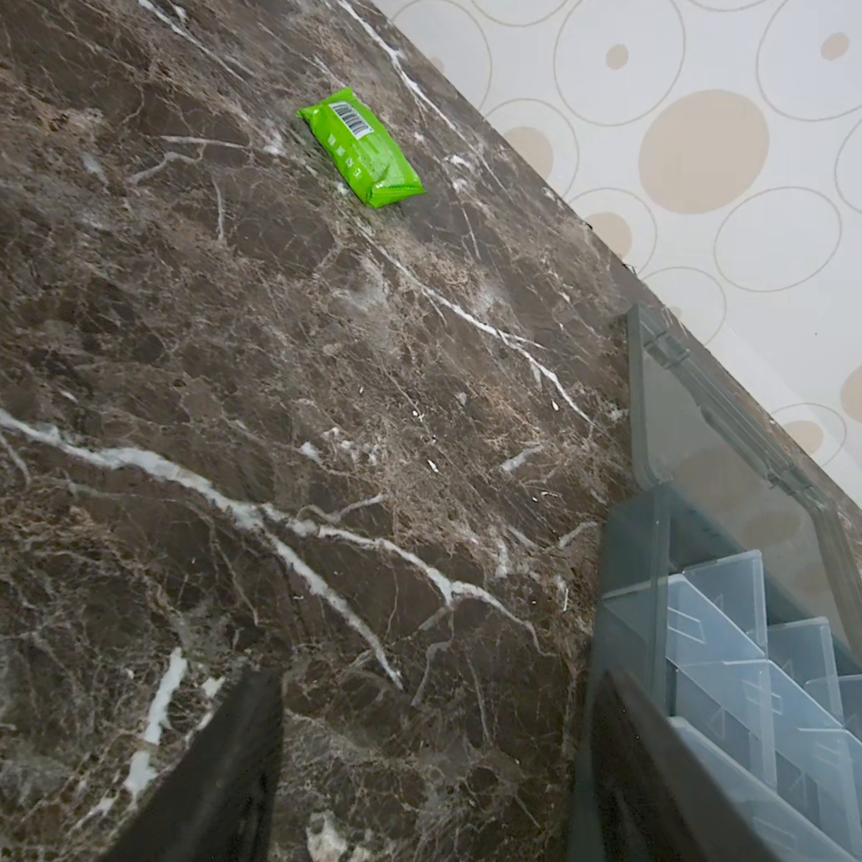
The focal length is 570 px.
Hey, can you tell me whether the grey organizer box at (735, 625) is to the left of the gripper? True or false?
false
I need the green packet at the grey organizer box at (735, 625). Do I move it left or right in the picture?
right
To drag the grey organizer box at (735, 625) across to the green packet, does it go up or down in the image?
up
